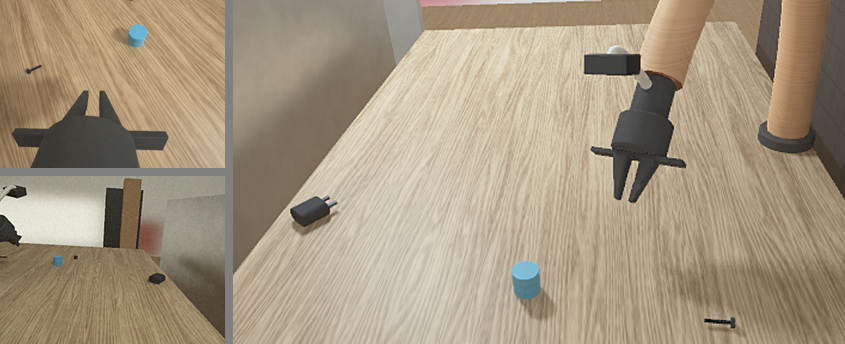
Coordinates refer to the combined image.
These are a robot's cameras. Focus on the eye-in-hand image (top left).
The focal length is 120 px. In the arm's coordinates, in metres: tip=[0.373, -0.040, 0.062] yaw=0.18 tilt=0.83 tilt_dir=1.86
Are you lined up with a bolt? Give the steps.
Bolt: at (29, 71)
Where the gripper would land if it went straight down: (101, 98)
Offset right in the image ≈ -0.158 m
Offset up in the image ≈ 0.056 m
Image right, in the arm's axes = (cos(yaw), sin(yaw)) = (cos(0.18), sin(0.18)) = (0.984, 0.179)
Image up, in the arm's axes = (-sin(yaw), cos(yaw)) = (-0.179, 0.984)
Move = offset right * image right + offset up * image up = -0.158 * (0.984, 0.179) + 0.056 * (-0.179, 0.984) = (-0.165, 0.027) m
Goal = tip + move = (0.373, -0.040) + (-0.165, 0.027) = (0.208, -0.013) m
Length of the move = sqrt((-0.165)^2 + 0.027^2) = 0.167 m
Lined up (within 0.02 m)? 0.167 >= 0.02, so no
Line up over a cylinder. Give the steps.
Cylinder: at (136, 35)
Where the gripper would land if it went straight down: (101, 98)
Offset right in the image ≈ 0.069 m
Offset up in the image ≈ 0.113 m
Image right, in the arm's axes = (cos(yaw), sin(yaw)) = (cos(0.18), sin(0.18)) = (0.984, 0.179)
Image up, in the arm's axes = (-sin(yaw), cos(yaw)) = (-0.179, 0.984)
Move = offset right * image right + offset up * image up = 0.069 * (0.984, 0.179) + 0.113 * (-0.179, 0.984) = (0.048, 0.124) m
Goal = tip + move = (0.373, -0.040) + (0.048, 0.124) = (0.421, 0.084) m
Length of the move = sqrt(0.048^2 + 0.124^2) = 0.133 m
Lined up already (within 0.02 m)? 0.133 >= 0.02, so no
